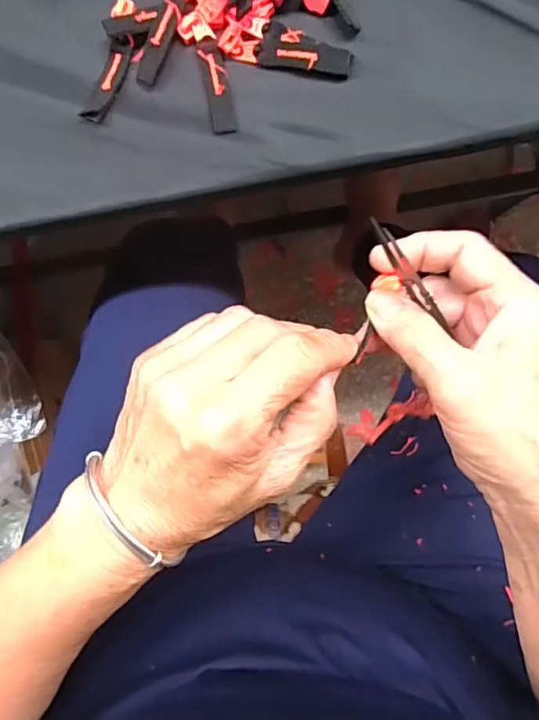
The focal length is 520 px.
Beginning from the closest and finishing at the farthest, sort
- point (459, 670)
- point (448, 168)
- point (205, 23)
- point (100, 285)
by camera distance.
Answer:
1. point (205, 23)
2. point (459, 670)
3. point (100, 285)
4. point (448, 168)

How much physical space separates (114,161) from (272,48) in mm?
100

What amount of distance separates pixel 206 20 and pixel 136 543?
258 mm

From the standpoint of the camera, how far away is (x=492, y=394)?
0.700 ft

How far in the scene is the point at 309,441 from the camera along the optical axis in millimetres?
225

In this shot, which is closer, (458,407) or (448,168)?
(458,407)

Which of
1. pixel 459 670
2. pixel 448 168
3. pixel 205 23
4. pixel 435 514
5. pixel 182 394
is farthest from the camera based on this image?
pixel 448 168

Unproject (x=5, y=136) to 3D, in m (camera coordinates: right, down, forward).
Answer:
(-0.141, -0.120, 0.279)

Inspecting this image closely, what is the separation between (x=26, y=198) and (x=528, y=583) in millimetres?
330

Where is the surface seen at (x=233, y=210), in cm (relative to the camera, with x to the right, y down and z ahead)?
(-6.9, -28.9, 100.9)

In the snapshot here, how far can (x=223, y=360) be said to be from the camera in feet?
0.667

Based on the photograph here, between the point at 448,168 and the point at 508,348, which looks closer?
the point at 508,348

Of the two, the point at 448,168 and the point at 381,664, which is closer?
the point at 381,664

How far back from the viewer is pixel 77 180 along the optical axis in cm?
28.1

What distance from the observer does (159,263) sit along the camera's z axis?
825 millimetres

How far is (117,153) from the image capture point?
27.6 centimetres

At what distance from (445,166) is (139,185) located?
0.907 metres

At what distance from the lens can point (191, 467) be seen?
19.6 centimetres

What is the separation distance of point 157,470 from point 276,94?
20.2cm

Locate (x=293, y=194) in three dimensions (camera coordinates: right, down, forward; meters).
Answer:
(0.045, -0.315, 0.994)

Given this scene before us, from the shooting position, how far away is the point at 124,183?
0.279 m

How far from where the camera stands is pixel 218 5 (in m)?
0.267

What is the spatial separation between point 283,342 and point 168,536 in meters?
0.094
